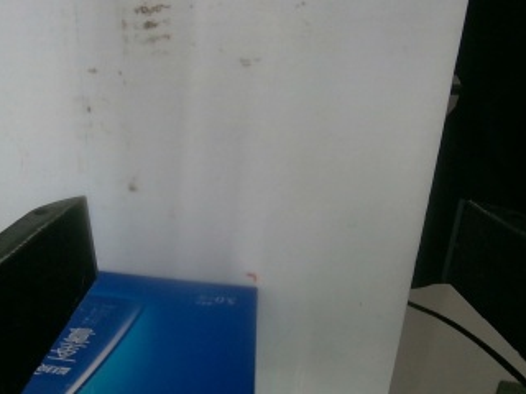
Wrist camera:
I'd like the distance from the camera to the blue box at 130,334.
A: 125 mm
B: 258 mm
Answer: B
